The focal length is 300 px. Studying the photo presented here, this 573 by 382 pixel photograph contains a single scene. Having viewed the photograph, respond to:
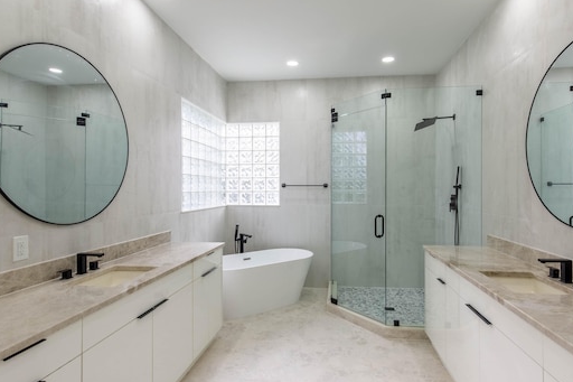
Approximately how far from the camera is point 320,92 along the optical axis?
4.15 metres

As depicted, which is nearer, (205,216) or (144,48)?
(144,48)

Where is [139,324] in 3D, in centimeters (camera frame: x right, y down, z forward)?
(-75, 69, 160)

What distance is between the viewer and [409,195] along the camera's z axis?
11.2 ft

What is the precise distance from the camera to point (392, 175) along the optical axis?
3.40 meters

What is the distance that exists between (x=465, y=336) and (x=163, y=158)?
263 centimetres

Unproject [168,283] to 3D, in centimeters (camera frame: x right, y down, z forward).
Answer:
(-71, 57, 188)

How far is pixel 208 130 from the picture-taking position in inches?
153

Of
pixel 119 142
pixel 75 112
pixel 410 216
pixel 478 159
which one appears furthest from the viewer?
pixel 410 216

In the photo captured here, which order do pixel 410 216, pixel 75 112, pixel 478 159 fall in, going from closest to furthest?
pixel 75 112 < pixel 478 159 < pixel 410 216

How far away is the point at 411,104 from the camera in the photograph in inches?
135

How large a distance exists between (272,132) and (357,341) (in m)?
2.85

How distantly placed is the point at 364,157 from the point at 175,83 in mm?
2142

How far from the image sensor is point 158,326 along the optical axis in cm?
177

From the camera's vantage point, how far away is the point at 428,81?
3923mm

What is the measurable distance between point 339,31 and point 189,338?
113 inches

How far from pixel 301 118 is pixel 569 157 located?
3.02 meters

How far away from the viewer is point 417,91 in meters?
3.39

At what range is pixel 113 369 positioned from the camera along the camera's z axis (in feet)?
4.59

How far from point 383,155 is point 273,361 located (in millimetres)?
2333

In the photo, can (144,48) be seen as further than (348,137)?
No

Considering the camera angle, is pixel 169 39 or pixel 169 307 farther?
pixel 169 39

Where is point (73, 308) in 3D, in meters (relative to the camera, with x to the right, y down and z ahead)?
(-0.85, 0.47, 1.25)
